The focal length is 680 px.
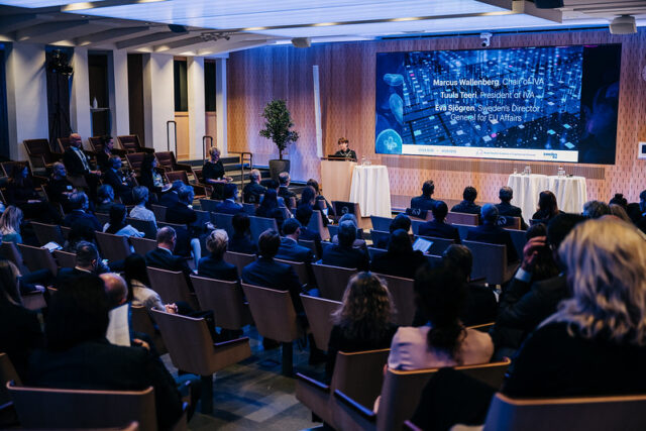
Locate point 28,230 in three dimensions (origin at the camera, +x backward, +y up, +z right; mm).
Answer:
(-8031, -178, -3459)

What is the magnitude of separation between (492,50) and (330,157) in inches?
148

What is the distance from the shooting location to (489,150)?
44.4ft

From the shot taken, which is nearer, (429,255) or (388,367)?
(388,367)

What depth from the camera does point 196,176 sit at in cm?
1307

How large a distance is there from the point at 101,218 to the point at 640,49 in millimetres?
9557

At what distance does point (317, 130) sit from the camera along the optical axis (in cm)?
1545

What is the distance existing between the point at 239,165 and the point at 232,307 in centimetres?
1199

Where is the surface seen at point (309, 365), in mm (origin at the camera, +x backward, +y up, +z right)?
(-5121, -1127, -102)

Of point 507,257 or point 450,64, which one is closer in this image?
point 507,257

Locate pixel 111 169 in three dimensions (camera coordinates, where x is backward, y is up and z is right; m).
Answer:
(-10.80, 0.73, -3.34)

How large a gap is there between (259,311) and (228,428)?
0.94m

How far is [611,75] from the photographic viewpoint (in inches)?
481

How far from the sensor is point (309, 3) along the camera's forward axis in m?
9.37

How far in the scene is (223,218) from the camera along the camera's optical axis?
8.07 metres

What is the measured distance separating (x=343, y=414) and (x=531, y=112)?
11.0m

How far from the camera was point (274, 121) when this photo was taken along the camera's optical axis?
15.5 m

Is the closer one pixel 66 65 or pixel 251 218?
pixel 251 218

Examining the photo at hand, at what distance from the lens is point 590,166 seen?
41.4 feet

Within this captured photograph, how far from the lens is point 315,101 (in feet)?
50.6

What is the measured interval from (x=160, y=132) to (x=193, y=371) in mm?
12785

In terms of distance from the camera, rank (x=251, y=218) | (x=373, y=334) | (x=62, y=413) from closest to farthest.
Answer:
(x=62, y=413) → (x=373, y=334) → (x=251, y=218)

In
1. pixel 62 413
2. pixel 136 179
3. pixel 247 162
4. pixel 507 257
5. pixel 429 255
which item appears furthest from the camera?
pixel 247 162
